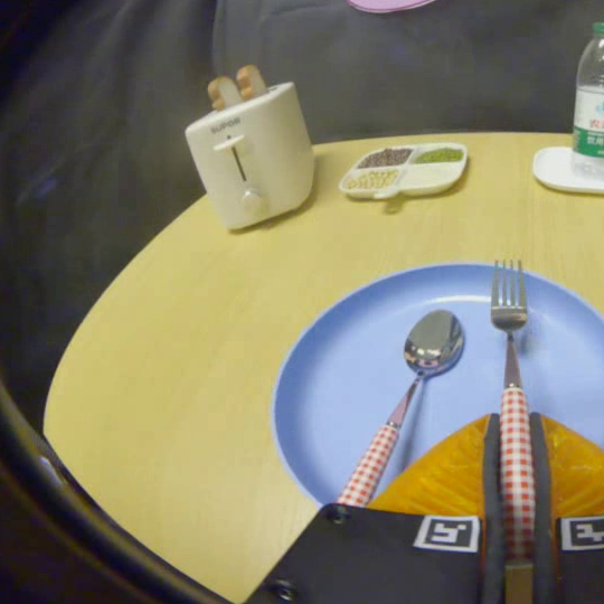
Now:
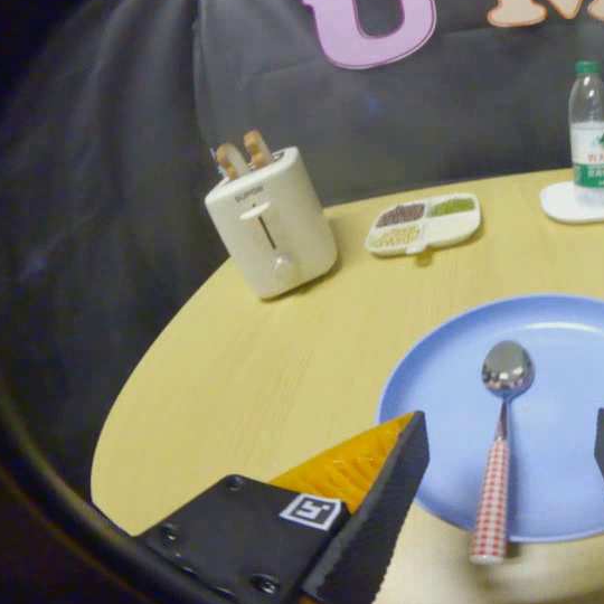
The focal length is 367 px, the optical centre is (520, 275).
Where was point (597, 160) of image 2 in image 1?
[600, 127]
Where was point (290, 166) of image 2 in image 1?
[272, 101]
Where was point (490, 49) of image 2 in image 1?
[515, 6]
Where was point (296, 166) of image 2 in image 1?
[285, 101]
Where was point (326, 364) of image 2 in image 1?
[263, 307]
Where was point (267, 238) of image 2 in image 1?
[239, 170]
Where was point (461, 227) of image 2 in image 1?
[439, 178]
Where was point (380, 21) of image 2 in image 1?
out of view
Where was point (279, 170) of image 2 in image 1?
[258, 105]
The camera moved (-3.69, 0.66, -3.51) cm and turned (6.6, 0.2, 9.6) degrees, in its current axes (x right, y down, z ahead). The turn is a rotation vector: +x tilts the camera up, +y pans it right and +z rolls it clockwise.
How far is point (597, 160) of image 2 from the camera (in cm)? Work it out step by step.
Match in image 1: (600, 127)
Lens distortion: too large to triangulate
Depth ≈ 45.0 cm
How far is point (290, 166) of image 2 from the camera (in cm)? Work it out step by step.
Match in image 1: (272, 101)
Lens distortion: too large to triangulate
Depth ≈ 34.3 cm
